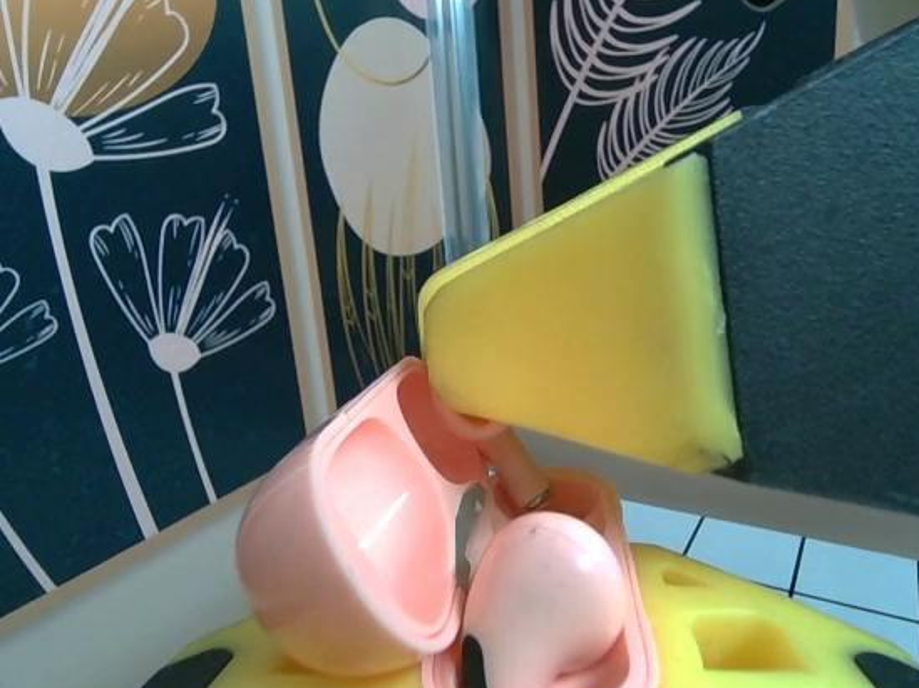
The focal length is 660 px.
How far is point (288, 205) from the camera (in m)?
0.600
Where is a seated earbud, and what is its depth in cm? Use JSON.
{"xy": [548, 600], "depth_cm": 7.5}
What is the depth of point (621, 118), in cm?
70.9
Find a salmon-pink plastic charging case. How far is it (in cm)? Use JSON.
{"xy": [347, 526], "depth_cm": 7.3}
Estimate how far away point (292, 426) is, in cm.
62.2
